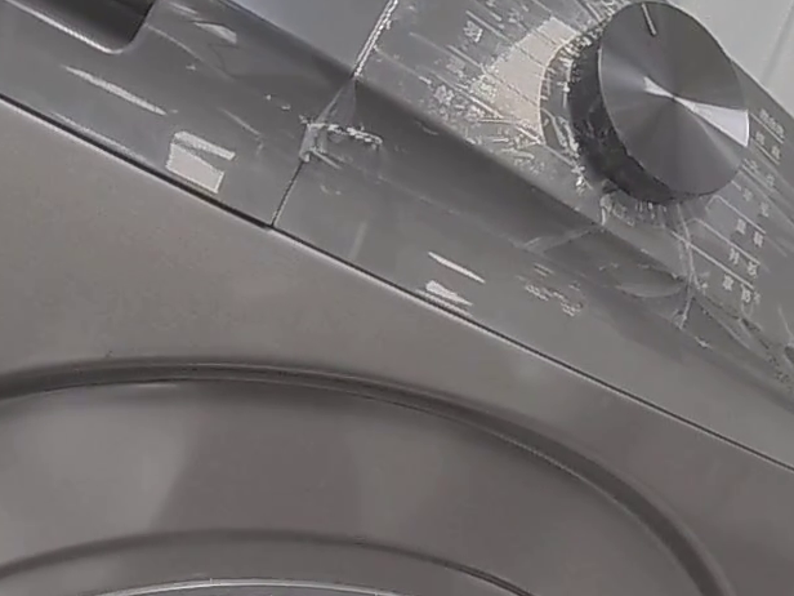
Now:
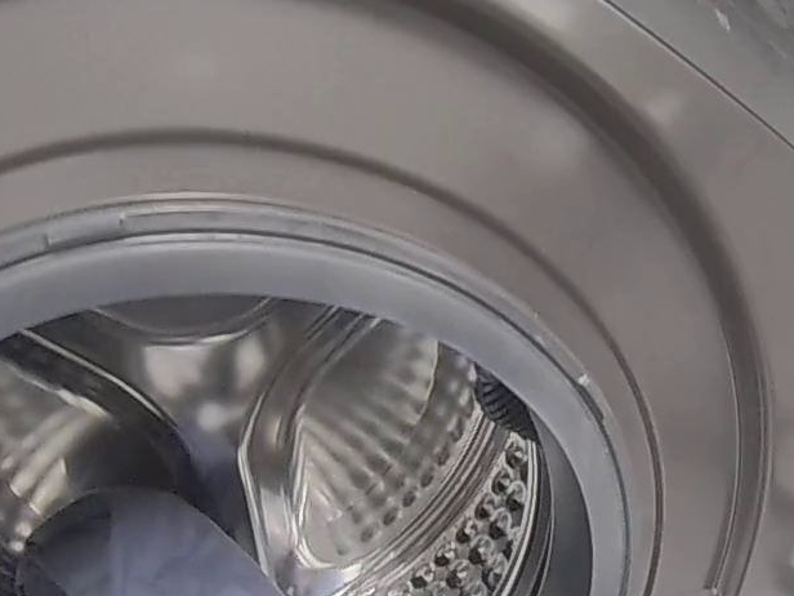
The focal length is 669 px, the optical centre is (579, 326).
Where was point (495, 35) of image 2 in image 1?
[486, 423]
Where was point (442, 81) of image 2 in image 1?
[437, 466]
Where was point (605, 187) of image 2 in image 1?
[593, 531]
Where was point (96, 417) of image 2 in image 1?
out of view
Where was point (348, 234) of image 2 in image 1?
out of view
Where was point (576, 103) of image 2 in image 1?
[565, 467]
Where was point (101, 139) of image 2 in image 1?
[117, 543]
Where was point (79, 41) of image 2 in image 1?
[89, 459]
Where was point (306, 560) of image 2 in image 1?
out of view
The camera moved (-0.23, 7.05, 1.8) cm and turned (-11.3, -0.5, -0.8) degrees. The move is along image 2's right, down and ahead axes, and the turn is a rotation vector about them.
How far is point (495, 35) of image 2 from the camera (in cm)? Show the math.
Match in image 1: (486, 423)
Lens distortion: too large to triangulate
Estimated depth ≈ 17.7 cm
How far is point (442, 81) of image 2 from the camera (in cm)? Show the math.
Match in image 1: (437, 466)
Lens distortion: too large to triangulate
Estimated depth ≈ 17.9 cm
